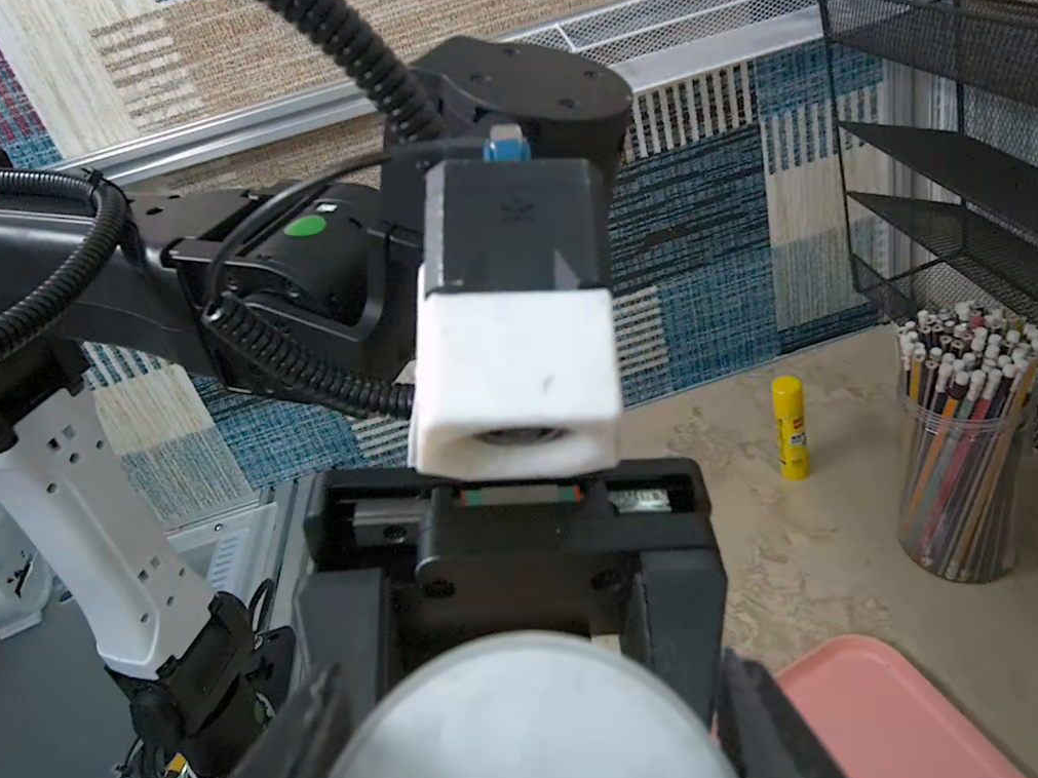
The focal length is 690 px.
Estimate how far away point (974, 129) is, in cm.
66.7
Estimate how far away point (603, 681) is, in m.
0.092
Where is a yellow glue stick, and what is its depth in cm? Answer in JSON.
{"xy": [790, 404], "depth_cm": 61.3}
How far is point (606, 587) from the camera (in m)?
0.173
